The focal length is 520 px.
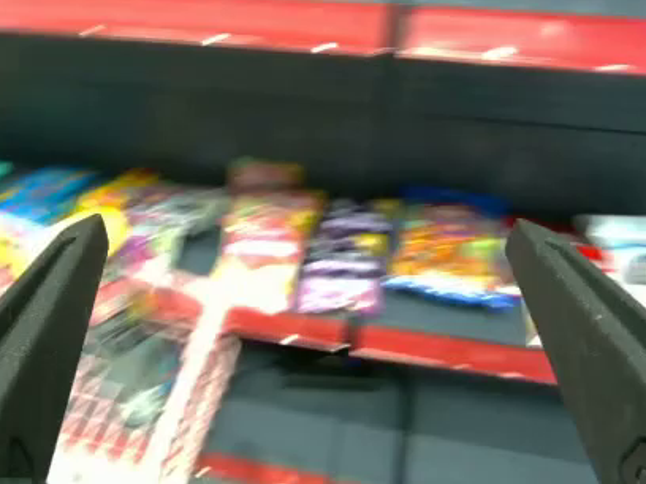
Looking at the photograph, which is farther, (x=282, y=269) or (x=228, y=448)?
(x=228, y=448)

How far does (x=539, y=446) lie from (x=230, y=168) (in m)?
0.78

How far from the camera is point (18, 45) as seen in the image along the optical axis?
0.80 m

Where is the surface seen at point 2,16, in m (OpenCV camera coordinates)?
(-0.324, -0.229, 0.494)

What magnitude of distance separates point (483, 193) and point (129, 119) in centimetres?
62.3

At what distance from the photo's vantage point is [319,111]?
835 millimetres

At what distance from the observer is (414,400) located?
104.3 centimetres

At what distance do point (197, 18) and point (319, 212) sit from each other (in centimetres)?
42.4

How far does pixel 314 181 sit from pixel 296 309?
11.61 inches

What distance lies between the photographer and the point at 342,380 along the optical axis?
105.8 centimetres

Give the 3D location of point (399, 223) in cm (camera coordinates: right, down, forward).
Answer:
(11.7, -2.8, 82.5)

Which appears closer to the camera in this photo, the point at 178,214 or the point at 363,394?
the point at 178,214

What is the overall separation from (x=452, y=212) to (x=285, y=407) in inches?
19.53

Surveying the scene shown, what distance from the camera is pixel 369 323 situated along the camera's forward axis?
0.70 meters

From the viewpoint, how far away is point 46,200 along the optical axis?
0.81 metres

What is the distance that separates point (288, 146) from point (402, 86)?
8.32 inches

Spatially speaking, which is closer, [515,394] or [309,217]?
[309,217]

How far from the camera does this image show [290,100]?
0.83m

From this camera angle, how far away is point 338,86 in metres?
0.80

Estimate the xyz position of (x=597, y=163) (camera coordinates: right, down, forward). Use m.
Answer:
(0.418, -0.120, 0.838)

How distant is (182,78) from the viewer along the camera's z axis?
81.8 cm
